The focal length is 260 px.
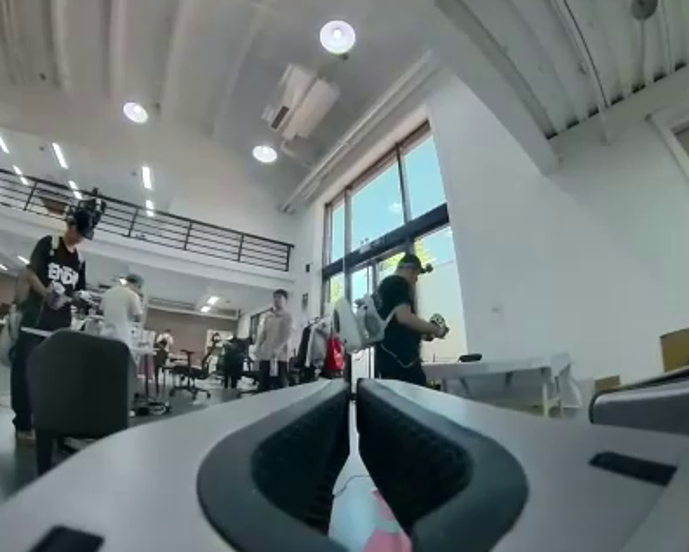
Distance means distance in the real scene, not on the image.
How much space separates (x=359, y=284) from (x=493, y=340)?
276.4 cm

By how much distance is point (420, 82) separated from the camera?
3.420 metres

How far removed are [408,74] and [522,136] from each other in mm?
2688

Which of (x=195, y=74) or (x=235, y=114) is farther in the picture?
(x=235, y=114)

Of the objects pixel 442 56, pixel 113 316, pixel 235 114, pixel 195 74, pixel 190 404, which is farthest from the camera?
pixel 235 114

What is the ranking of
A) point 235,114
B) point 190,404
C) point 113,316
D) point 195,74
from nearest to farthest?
point 113,316
point 190,404
point 195,74
point 235,114

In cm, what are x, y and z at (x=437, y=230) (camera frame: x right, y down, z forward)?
(127.3, -61.1, 341.7)

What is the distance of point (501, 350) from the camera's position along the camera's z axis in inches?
87.20

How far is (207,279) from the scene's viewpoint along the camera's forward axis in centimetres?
541.7

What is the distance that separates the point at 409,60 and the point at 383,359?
15.811 ft

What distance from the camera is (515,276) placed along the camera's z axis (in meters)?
2.196

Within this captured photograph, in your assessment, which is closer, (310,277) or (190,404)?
(190,404)

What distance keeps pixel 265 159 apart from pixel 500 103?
16.256 ft

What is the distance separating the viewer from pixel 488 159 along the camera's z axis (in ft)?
8.335

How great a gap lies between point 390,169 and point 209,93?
4278 millimetres

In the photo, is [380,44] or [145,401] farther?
[380,44]

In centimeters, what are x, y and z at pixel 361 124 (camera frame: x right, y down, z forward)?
(28.7, -271.0, 423.7)

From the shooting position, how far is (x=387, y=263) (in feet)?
13.823

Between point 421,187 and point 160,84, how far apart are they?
5.980m

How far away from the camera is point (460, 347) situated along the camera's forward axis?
285.7cm

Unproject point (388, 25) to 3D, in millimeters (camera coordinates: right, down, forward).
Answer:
(692, -3994, 3101)

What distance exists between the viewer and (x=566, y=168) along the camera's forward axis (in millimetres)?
1815

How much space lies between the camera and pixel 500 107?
4.726ft
